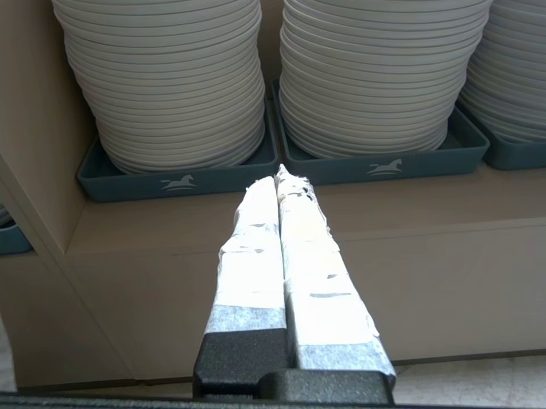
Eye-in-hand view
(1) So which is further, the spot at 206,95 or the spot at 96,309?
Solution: the spot at 96,309
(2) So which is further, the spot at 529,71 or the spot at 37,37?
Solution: the spot at 529,71
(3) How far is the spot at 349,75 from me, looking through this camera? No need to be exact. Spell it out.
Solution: sixteen inches
